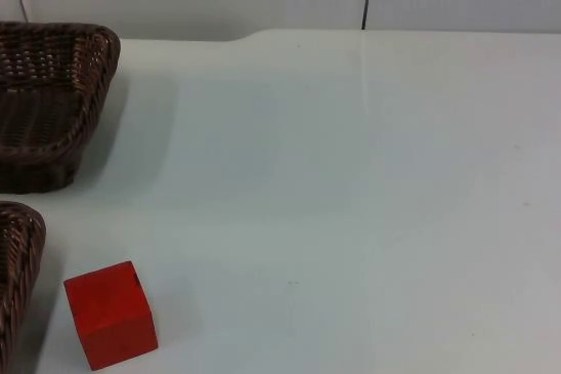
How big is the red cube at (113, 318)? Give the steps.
True size ≈ 6.7 cm
Edge pixels: (97, 270), (127, 360)
Apparent size = √((127 − 97)² + (360 − 270)²) = 95 px
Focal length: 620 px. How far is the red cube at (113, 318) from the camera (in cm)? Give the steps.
Depth = focal length × true size ÷ apparent size = 620 × 6.7 ÷ 95 = 43.7 cm
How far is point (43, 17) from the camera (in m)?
0.738
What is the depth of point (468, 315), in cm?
46.0
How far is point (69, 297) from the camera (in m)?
0.419
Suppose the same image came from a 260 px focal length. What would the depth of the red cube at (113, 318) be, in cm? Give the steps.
Depth = focal length × true size ÷ apparent size = 260 × 6.7 ÷ 95 = 18.3 cm
